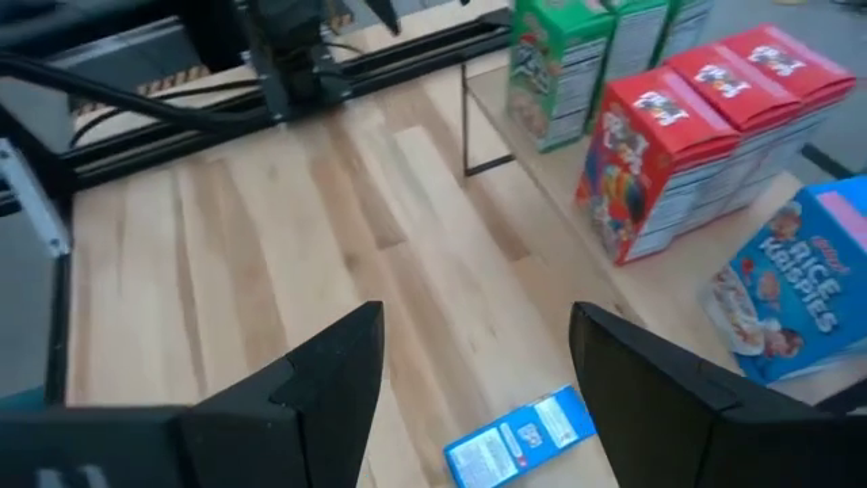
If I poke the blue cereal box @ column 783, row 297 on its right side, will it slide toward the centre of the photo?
yes
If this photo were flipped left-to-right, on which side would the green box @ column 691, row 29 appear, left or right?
left
